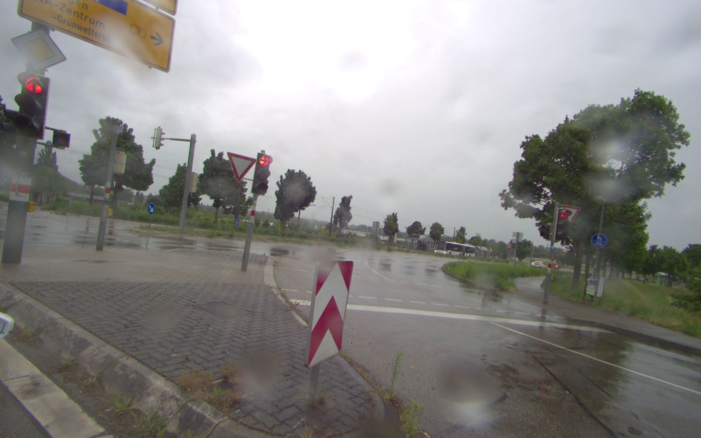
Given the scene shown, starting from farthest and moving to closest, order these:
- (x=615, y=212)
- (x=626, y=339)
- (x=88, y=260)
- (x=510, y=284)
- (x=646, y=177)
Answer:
(x=615, y=212)
(x=510, y=284)
(x=646, y=177)
(x=626, y=339)
(x=88, y=260)

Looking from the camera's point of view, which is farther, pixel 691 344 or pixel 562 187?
pixel 562 187

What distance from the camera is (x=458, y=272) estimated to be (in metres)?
20.3

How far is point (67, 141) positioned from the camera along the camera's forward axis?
7285 millimetres

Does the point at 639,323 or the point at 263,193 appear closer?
the point at 263,193

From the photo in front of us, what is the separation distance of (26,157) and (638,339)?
1839 inches

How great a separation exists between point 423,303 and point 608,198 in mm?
13320

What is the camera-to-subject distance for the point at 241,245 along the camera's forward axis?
1981 centimetres

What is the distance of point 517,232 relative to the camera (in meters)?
29.5

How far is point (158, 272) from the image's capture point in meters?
8.15

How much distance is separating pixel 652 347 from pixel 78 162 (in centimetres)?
4339

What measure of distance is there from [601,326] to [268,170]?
10.4 metres

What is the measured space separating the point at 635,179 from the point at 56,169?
20286 mm

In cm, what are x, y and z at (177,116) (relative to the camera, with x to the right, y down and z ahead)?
(-413, -256, 853)

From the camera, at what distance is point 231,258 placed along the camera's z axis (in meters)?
12.4

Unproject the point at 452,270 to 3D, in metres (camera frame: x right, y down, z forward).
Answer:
(5.98, 2.38, 21.51)

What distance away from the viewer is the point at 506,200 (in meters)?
21.3

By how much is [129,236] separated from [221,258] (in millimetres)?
6484

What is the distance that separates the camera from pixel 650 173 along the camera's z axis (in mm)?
15302

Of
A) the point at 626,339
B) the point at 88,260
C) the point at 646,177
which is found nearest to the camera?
the point at 88,260

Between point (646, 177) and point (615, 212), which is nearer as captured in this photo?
point (646, 177)

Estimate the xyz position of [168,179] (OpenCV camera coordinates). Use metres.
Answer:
(-28.33, -7.27, 55.65)

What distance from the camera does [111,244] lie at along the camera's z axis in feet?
40.4
